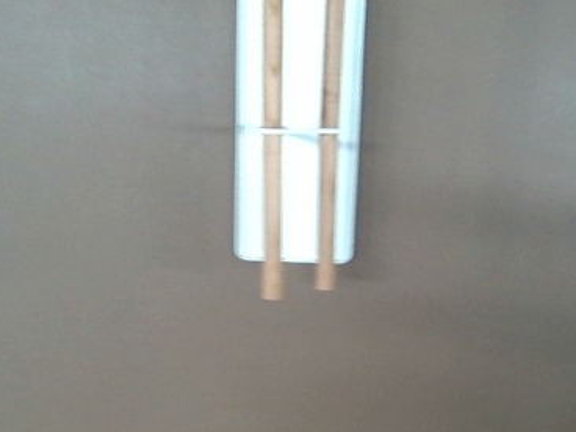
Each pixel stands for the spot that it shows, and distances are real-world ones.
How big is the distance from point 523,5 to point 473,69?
0.213ft

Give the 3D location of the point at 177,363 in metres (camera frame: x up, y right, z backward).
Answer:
(-0.145, -0.108, -0.584)

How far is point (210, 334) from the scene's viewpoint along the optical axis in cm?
57.8

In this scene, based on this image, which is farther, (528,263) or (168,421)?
(168,421)

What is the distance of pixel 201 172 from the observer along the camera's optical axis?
55.6 cm

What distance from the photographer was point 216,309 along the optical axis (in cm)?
57.4

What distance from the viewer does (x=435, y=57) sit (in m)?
0.533

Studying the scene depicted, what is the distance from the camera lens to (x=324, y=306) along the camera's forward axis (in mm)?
570

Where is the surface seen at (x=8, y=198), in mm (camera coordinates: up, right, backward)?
(15, -255, -565)

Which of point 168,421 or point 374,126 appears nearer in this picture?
point 374,126

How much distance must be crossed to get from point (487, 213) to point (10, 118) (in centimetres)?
43.6

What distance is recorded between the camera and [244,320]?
0.575 m

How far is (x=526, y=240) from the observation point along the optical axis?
0.553m

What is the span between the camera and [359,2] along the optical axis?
524mm

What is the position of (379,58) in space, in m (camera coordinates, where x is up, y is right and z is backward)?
(0.134, 0.079, -0.535)

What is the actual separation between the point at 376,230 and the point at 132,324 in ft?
0.817

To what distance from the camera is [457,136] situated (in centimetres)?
54.2

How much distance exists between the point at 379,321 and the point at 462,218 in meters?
0.123

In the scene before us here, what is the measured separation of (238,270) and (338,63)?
0.219m

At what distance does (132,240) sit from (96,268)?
0.045 meters
